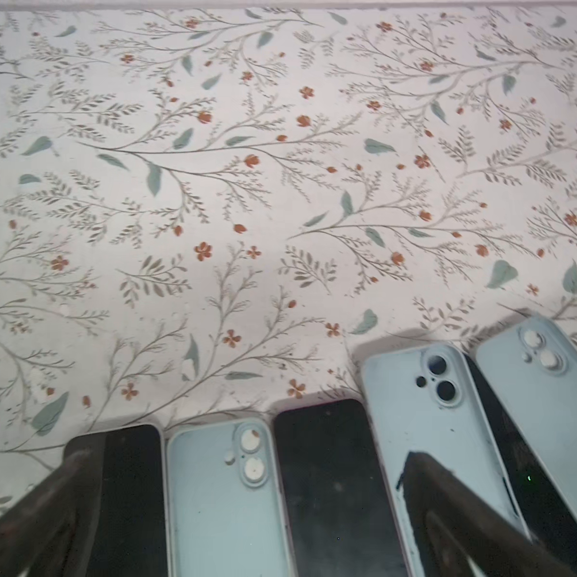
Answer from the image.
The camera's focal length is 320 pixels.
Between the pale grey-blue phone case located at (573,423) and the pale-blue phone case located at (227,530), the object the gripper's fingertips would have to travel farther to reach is the pale grey-blue phone case.
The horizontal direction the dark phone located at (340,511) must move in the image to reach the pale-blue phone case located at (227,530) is left.
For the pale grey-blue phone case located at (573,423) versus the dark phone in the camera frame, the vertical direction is up.
